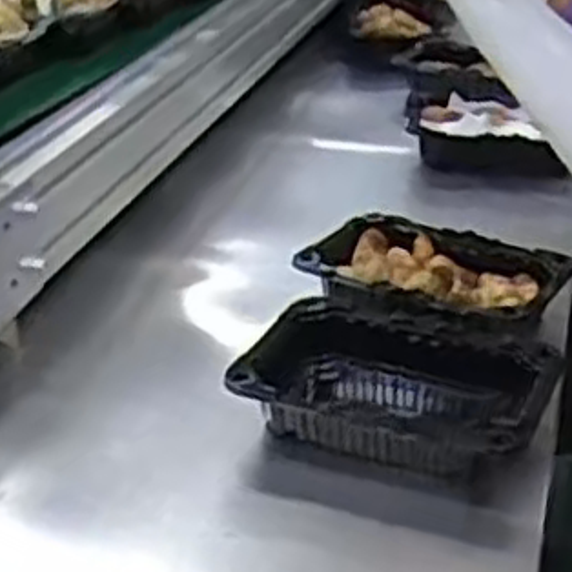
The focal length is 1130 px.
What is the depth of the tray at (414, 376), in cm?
71.3
